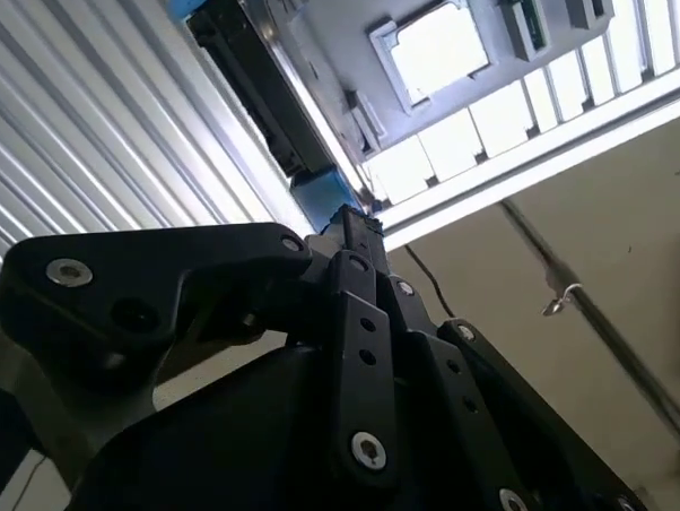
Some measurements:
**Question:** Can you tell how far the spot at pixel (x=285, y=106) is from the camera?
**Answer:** 6.1 inches

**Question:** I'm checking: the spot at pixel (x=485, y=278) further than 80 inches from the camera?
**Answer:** no

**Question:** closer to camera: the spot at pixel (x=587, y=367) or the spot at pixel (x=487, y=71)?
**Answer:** the spot at pixel (x=487, y=71)

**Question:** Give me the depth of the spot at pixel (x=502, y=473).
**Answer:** 2.8 inches

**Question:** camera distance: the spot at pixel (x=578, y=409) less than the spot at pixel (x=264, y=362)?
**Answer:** no

